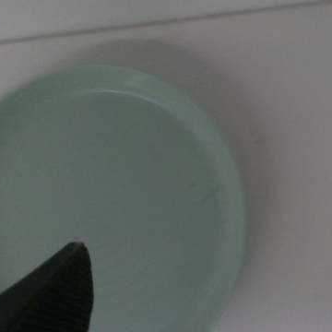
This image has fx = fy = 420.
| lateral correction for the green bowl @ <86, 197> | left |
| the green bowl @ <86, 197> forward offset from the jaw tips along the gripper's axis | 13.7 cm |
